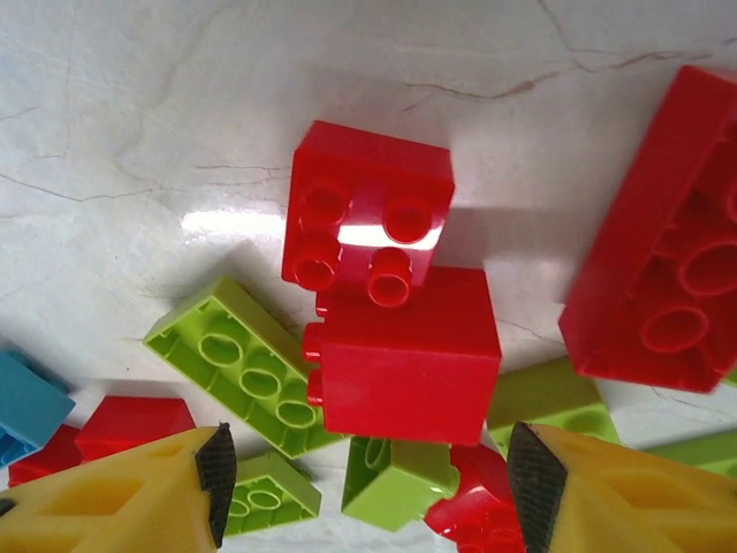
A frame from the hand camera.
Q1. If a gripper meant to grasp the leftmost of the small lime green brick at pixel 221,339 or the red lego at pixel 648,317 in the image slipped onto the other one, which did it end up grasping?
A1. The red lego.

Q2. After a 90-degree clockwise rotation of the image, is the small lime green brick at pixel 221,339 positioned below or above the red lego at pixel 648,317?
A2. Above.

